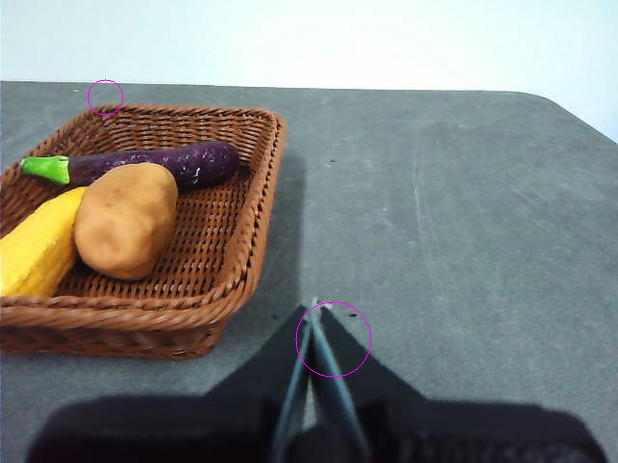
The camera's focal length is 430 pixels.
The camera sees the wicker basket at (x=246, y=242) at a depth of 10.0 inches.
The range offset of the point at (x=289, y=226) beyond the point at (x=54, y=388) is 5.6 inches.
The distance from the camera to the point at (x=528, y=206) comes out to 16.7 inches.
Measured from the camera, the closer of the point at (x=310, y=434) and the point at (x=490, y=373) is the point at (x=310, y=434).
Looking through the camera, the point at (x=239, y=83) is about 28.0 inches away.
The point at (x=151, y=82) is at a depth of 27.7 inches.
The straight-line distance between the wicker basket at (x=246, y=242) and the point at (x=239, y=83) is 20.8 inches.
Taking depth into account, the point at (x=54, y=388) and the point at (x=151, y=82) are 22.9 inches apart.
